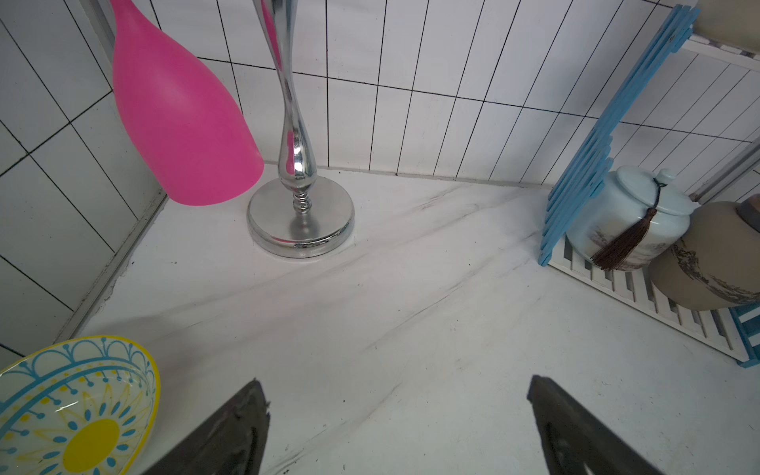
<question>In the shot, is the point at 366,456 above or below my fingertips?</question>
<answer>Below.</answer>
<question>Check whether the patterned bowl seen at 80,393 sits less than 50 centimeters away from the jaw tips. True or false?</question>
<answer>True.</answer>
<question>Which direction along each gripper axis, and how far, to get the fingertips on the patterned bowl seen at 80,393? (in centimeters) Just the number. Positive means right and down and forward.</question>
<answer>(-26, 12, 8)</answer>
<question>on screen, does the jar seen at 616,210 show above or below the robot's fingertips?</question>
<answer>Above.</answer>
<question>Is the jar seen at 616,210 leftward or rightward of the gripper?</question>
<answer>right</answer>
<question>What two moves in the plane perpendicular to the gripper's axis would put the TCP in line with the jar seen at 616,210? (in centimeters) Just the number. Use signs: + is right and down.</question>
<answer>(33, 5)</answer>
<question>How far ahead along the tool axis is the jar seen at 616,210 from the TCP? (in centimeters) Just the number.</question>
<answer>30</answer>
